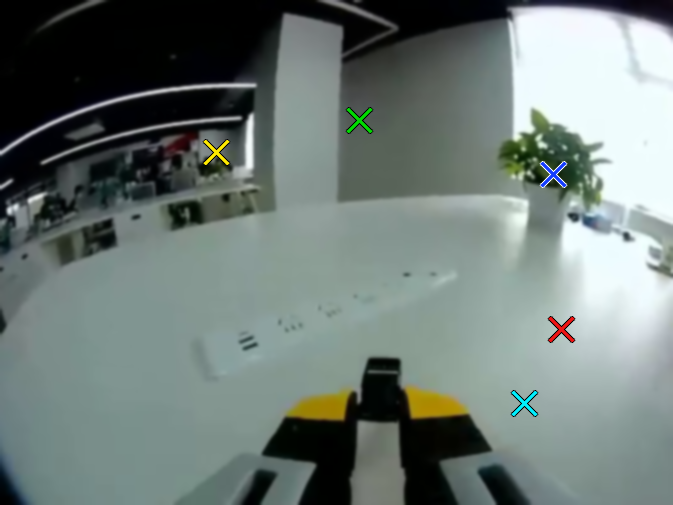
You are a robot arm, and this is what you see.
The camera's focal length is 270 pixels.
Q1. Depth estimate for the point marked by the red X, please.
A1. The point marked by the red X sits about 19.0 cm away.

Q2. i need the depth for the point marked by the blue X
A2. Roughly 50.5 cm from the viewpoint.

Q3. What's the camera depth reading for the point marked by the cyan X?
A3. Somewhere near 12.6 cm.

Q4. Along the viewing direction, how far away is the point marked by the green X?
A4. Roughly 302.2 cm.

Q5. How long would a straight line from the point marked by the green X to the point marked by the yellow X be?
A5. About 397.1 cm.

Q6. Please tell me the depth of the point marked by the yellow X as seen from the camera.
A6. The point marked by the yellow X sits about 548.2 cm away.

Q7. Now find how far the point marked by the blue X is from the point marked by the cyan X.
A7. My estimate is 65.4 cm.

